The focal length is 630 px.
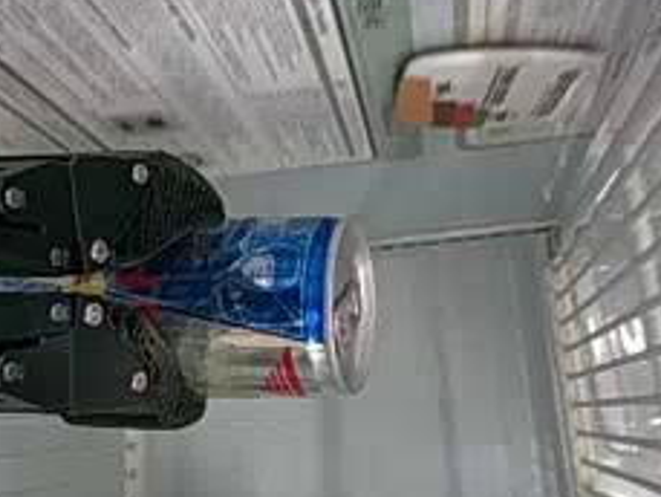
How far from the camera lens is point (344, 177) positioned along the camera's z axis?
0.299 metres

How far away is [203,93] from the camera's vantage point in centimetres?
22.2

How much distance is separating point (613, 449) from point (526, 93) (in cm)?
20.4

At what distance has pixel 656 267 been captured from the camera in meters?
0.220

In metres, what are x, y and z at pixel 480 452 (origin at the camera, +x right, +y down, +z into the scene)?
(0.097, 0.131, 0.389)

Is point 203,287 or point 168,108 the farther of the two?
point 168,108

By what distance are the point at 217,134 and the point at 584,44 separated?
0.451 ft

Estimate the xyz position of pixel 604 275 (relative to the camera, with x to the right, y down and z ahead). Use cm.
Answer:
(13.0, 1.3, 28.2)

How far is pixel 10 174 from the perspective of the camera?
13.9cm

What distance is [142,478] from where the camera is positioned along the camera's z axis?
16.27 inches

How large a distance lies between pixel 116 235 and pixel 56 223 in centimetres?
1.4

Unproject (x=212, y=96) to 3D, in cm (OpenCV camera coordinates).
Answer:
(-3.9, -5.1, 22.4)

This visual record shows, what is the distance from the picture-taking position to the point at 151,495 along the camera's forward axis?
0.421m

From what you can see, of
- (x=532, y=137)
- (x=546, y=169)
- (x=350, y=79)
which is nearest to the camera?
(x=350, y=79)

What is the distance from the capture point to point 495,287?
1.343 ft

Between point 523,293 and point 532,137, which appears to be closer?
point 532,137

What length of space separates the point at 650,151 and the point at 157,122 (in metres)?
0.179

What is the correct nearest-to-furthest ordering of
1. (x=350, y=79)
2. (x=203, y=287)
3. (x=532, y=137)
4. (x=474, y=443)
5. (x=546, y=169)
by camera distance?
1. (x=203, y=287)
2. (x=350, y=79)
3. (x=532, y=137)
4. (x=546, y=169)
5. (x=474, y=443)

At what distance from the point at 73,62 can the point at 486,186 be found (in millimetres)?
193

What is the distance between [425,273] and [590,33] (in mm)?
244

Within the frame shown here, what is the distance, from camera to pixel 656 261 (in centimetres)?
21.9

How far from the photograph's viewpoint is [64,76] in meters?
0.208

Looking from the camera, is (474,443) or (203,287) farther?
(474,443)
